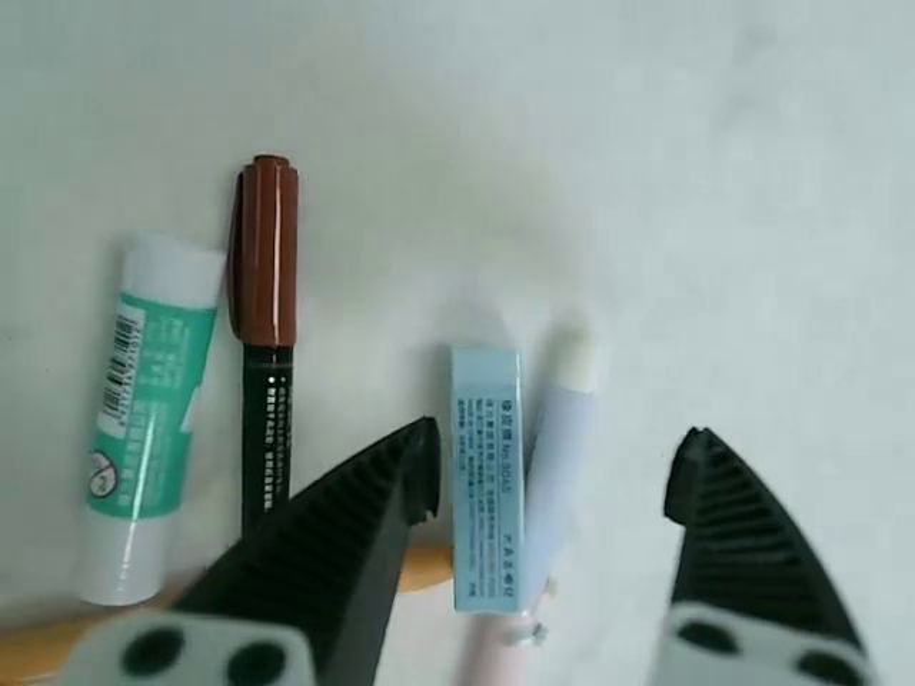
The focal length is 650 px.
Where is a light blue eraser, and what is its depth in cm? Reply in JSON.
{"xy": [486, 473], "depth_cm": 14.9}
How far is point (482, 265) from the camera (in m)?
0.17
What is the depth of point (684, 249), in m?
0.17
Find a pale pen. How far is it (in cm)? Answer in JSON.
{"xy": [561, 415], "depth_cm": 17.4}
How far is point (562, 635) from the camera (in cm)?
18.9
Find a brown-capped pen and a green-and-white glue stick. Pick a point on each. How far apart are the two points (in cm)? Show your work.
Brown-capped pen: at (263, 329), depth ≈ 14.3 cm
Green-and-white glue stick: at (145, 415), depth ≈ 13.9 cm
Gap across the image ≈ 3.0 cm
Depth gap = 14.3 − 13.9 = 0.4 cm
Total distance = √(gap across the image² + depth gap²) = √(3.0² + 0.4²) = 3.0 cm
